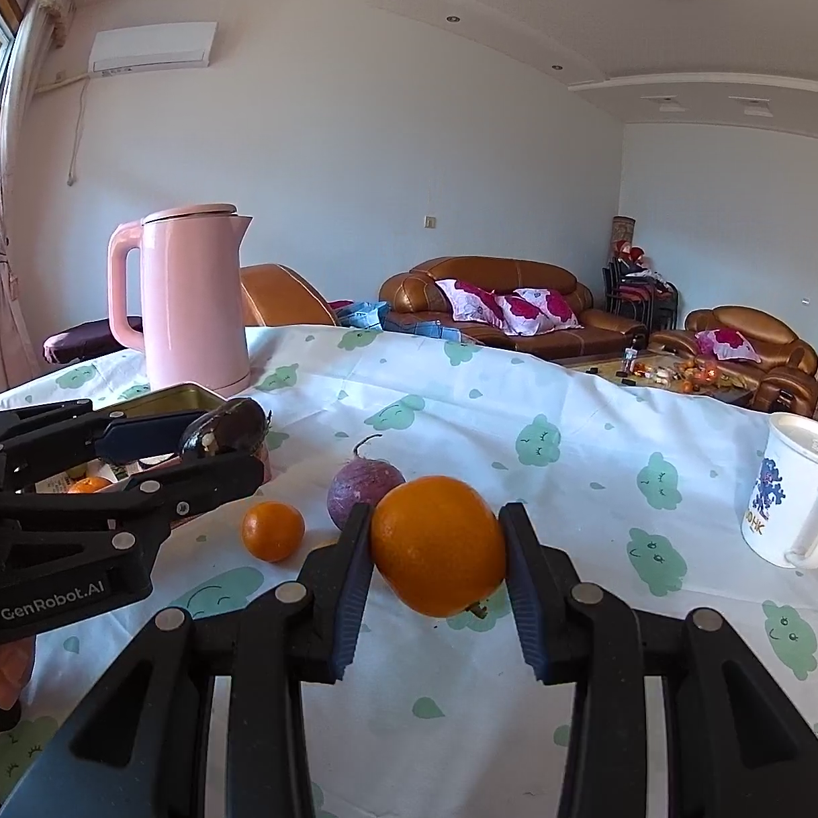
**How wide is the orange at (x=435, y=534) where the fingers would close on it?**
34 mm

**Estimate the camera's range to the white mug at (x=778, y=525).**
214 mm

**How do the purple radish at (x=364, y=479) and the pink kettle at (x=189, y=249) compare, which is closer to the camera?**
the purple radish

